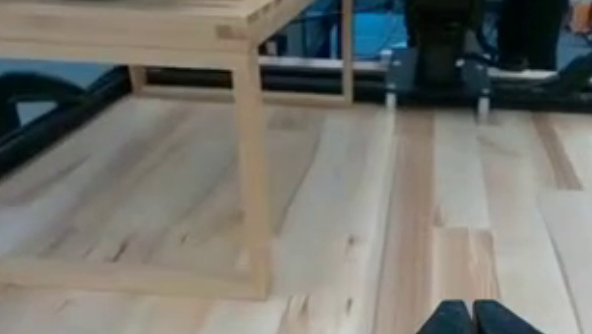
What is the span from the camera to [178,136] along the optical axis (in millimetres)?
674

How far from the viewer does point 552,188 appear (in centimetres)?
53.6

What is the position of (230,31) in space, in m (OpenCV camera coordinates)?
(-0.031, -0.067, 0.332)

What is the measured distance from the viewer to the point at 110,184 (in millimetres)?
570

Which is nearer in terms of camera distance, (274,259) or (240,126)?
(240,126)

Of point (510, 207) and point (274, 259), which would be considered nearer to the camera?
point (274, 259)

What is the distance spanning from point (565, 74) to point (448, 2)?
0.17 m

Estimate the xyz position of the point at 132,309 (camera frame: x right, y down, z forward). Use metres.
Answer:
(-0.098, 0.088, 0.398)

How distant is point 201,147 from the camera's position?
0.64 metres

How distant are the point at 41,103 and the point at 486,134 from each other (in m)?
0.47

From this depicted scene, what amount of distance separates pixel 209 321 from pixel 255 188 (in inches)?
3.37

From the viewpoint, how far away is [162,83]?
2.744ft

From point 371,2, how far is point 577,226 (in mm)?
276

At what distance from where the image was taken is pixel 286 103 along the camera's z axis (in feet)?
2.54

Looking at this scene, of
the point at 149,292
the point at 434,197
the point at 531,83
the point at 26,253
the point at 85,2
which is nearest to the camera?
the point at 85,2

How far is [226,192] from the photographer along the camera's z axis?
54.7cm

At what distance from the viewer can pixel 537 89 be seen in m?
0.73

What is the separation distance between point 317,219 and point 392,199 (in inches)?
2.81

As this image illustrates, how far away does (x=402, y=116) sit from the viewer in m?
0.73

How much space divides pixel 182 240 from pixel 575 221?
0.31m

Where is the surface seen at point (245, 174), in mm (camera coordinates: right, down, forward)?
(-27, 5, 369)

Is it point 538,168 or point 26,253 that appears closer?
point 26,253

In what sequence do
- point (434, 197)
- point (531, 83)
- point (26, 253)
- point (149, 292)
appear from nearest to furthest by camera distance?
point (149, 292) < point (26, 253) < point (434, 197) < point (531, 83)
